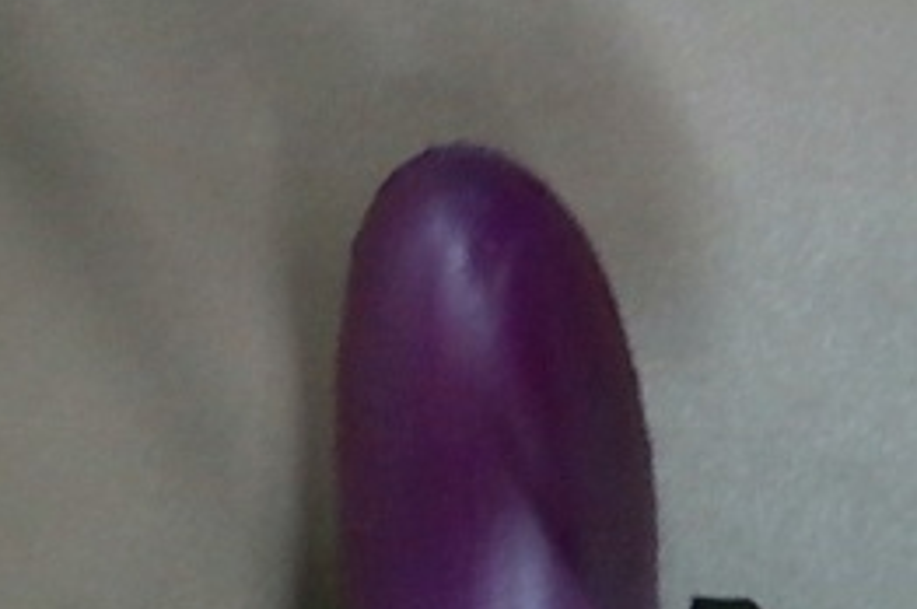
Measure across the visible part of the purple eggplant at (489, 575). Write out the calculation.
Physical span ≈ 3.8 cm
Endpoints: (340, 563), (657, 589)
Apparent span = √((657 − 340)² + (589 − 563)²) = 318 px
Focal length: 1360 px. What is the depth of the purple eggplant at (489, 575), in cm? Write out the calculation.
Depth = focal length × physical span / apparent span = 1360 × 3.8 / 318 = 16.3 cm
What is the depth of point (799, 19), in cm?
17.2
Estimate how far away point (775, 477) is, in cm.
18.5
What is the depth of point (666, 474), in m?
0.186
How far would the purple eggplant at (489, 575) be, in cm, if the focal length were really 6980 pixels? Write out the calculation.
Depth = focal length × physical span / apparent span = 6980 × 3.8 / 318 = 83.4 cm
